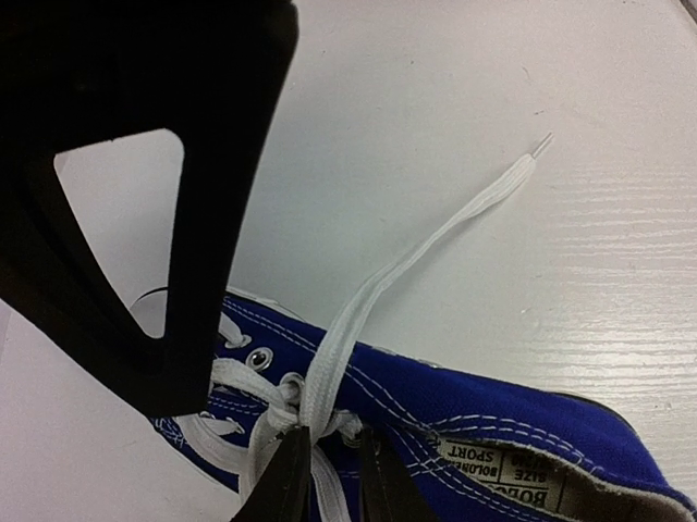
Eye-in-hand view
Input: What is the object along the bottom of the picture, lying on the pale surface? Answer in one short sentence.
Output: It is a blue canvas shoe with white laces.
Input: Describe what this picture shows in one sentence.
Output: A blue shoe with white laces lies on a pale surface, with one lace end sticking out and dark gripper parts in front of the camera.
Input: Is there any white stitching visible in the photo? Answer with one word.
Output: Yes
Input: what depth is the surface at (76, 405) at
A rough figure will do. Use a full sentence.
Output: Along the camera's viewing axis, the surface at (76, 405) is 23 centimeters out.
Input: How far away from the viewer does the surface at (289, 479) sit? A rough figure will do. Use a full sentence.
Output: The distance from the camera to the surface at (289, 479) is 7 centimeters.
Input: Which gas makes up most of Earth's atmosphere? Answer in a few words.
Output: Nitrogen gas
